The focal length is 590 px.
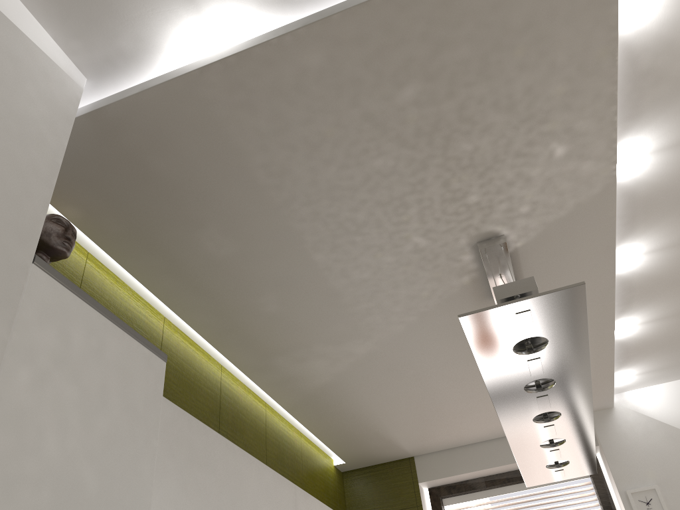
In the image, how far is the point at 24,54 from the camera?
4.95 ft

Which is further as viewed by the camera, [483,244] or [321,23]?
[483,244]

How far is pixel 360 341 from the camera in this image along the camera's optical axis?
294 centimetres

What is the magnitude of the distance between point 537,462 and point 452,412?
3.98ft

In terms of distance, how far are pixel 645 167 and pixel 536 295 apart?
1.12 metres

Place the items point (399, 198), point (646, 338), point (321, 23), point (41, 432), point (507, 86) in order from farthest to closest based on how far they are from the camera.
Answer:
point (646, 338), point (399, 198), point (507, 86), point (321, 23), point (41, 432)

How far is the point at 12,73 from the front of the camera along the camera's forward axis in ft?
4.73

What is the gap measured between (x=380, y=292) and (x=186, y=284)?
2.74ft

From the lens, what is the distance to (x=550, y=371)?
1.84 meters

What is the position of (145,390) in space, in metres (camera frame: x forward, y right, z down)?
(1.59, -0.53, 0.37)

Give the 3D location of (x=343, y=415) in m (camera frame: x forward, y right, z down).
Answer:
(3.61, 0.02, 0.98)

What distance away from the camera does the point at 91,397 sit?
1383 millimetres

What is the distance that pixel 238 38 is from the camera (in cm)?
170

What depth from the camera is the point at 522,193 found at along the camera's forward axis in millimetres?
2197

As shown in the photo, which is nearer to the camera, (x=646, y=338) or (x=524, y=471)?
(x=524, y=471)

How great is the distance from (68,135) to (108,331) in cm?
54

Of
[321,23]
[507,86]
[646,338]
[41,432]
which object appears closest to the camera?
[41,432]

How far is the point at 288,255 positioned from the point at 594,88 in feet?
4.07

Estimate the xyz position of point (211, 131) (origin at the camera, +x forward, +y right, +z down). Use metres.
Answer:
(1.84, -0.40, -0.39)

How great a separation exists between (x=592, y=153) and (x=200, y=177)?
1.37 metres

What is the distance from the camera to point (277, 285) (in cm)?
251

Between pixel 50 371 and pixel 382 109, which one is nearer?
pixel 50 371

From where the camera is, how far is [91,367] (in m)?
1.41
